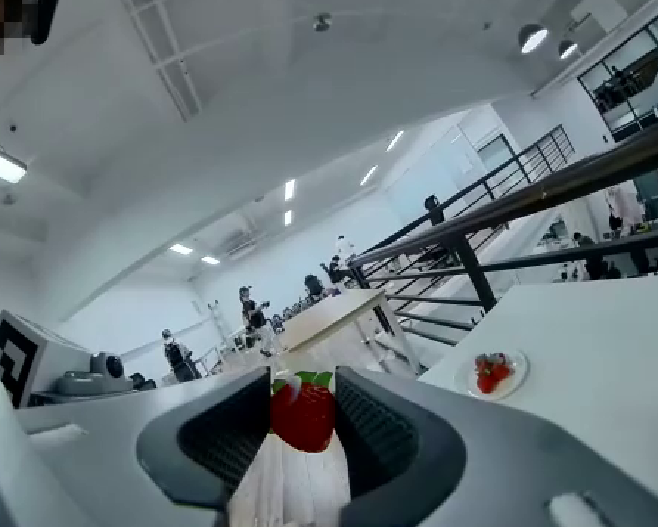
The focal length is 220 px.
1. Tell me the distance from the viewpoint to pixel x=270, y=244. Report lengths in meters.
about 5.491 m
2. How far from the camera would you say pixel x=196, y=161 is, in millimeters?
about 2045 mm
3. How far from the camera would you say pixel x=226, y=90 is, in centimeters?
about 209.6 cm
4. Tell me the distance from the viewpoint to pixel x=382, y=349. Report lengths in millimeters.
about 2342 mm
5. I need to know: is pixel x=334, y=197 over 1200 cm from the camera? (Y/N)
N
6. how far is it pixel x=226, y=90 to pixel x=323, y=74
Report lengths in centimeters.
about 125.6 cm
